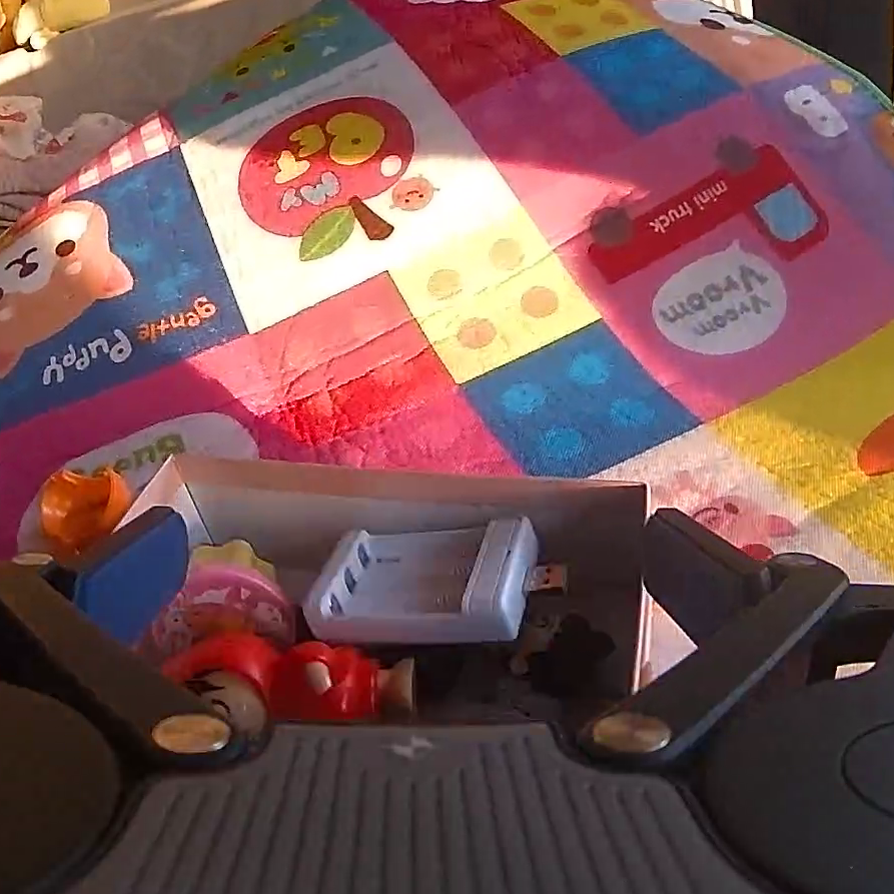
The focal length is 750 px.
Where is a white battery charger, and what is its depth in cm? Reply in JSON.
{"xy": [430, 582], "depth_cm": 25.2}
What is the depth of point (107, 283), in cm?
48.8
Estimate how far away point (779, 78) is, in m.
0.485
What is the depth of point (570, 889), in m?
0.038
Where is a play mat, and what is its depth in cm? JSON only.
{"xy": [602, 283], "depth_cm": 44.6}
